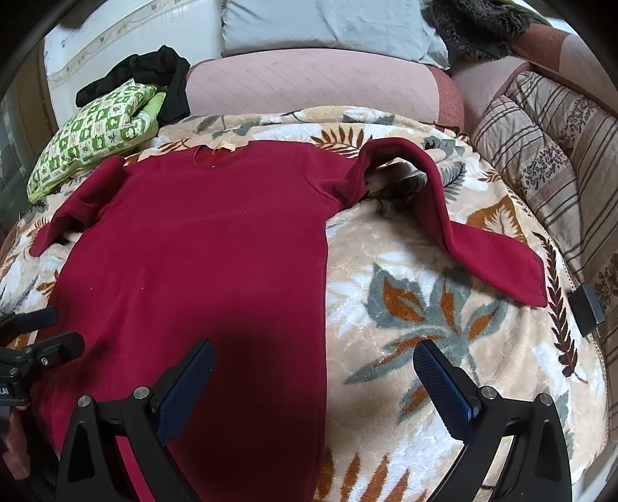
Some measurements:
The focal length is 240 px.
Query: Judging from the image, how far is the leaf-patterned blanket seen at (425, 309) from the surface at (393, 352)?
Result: about 53 mm
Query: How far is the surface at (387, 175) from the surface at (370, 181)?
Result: about 29 mm
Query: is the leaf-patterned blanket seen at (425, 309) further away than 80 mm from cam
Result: yes
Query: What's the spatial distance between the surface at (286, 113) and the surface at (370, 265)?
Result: about 439 mm
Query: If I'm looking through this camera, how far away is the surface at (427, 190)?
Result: about 186 mm
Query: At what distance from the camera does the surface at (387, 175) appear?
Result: about 278 mm
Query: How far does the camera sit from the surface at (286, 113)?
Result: about 453 mm
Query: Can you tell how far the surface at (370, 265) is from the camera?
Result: about 219 mm
